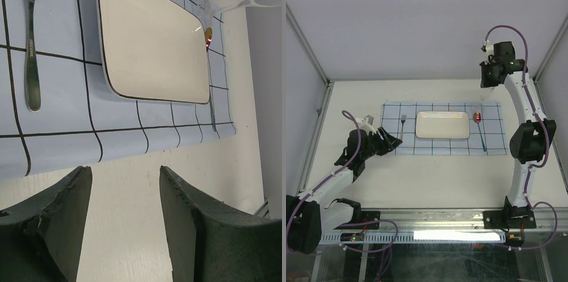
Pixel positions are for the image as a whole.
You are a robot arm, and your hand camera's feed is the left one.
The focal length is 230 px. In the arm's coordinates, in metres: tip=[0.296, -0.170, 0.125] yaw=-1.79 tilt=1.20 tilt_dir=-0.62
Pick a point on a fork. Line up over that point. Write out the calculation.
Fork: at (31, 64)
Spot straight below the gripper: (50, 172)
Gap right in the image ≈ -0.026 m
Gap up in the image ≈ 0.101 m
Image right, in the arm's axes = (cos(yaw), sin(yaw)) = (cos(-1.79), sin(-1.79)) = (-0.217, -0.976)
Image up, in the arm's axes = (-sin(yaw), cos(yaw)) = (0.976, -0.217)
Move = gap right × image right + gap up × image up = -0.026 × (-0.217, -0.976) + 0.101 × (0.976, -0.217) = (0.104, 0.003) m
New position = tip + move = (0.296, -0.170) + (0.104, 0.003) = (0.400, -0.167) m
Distance to move = √(0.104² + 0.003²) = 0.104 m
Lined up before moving (within 0.02 m)? 0.104 ≥ 0.02, so no
